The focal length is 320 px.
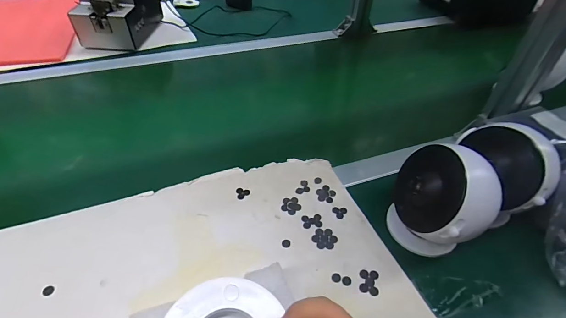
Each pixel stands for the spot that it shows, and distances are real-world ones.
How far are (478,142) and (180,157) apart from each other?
3.684ft

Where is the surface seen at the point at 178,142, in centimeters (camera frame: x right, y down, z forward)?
(-42.0, -6.5, 129.7)

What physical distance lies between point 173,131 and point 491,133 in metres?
1.128

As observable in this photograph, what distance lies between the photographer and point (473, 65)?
981mm

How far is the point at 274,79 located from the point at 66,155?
2.746 ft

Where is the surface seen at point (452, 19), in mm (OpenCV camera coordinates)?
(497, -409, 953)

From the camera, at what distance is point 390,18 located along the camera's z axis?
1.057 m

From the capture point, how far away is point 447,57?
1.020 meters

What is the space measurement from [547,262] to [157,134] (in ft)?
3.989

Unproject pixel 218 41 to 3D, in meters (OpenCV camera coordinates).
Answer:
(-0.155, -0.281, 0.773)

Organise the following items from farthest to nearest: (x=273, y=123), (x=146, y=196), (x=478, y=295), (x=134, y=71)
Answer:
1. (x=273, y=123)
2. (x=134, y=71)
3. (x=146, y=196)
4. (x=478, y=295)

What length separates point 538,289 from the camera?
0.395 metres

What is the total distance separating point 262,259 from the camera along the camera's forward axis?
14.55 inches

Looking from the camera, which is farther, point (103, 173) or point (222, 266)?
point (103, 173)

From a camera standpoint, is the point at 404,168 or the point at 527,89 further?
the point at 527,89

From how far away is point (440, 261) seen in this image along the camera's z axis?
373mm

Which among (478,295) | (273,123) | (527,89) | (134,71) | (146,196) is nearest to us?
(478,295)

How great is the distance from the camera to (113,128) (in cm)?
120.9

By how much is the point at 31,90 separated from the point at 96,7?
0.573 metres

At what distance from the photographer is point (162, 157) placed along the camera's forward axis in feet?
4.247

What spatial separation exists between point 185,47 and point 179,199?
0.466 m

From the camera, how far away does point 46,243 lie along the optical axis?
37.8 cm

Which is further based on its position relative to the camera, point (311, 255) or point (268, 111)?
point (268, 111)
